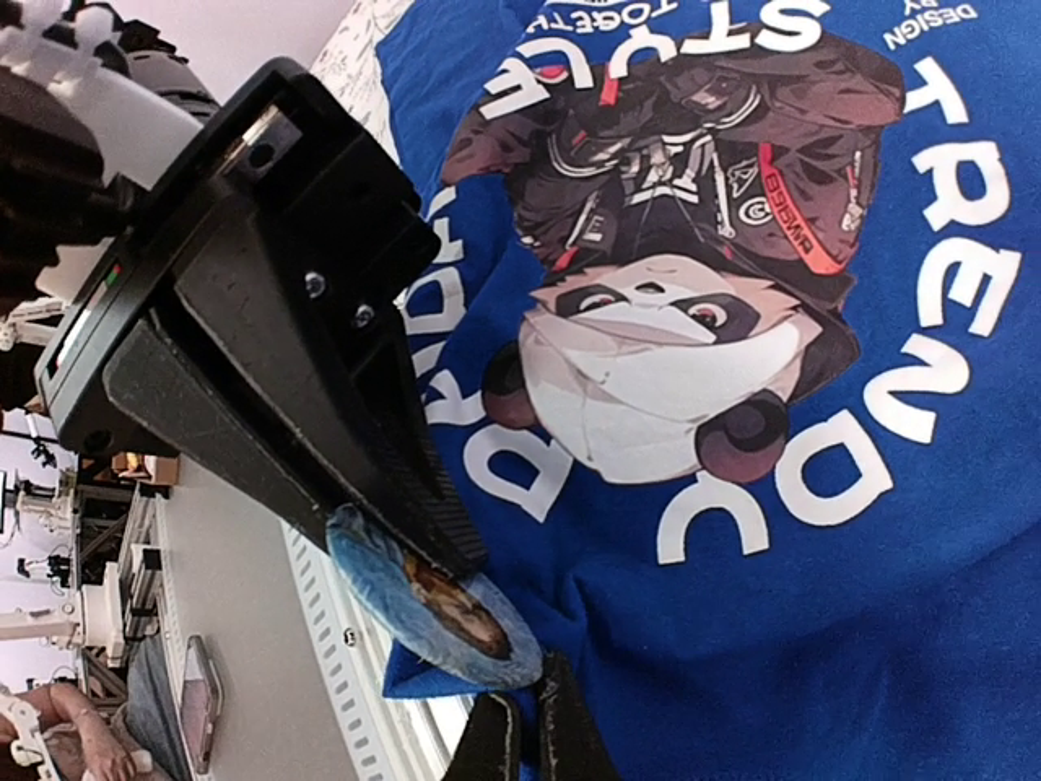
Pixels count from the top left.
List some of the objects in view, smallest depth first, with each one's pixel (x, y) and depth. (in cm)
smartphone: [200, 695], 40.0 cm
cardboard box: [160, 471], 54.2 cm

